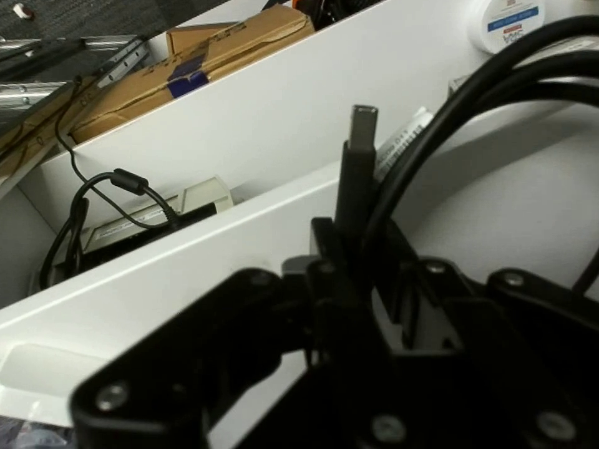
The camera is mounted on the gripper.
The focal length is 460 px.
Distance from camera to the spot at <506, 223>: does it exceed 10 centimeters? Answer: yes
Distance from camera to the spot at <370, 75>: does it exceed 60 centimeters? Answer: no
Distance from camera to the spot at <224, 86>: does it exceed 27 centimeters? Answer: yes
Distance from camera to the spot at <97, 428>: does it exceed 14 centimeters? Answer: no
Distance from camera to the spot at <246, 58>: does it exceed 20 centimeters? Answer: yes
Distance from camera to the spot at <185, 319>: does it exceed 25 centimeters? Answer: no
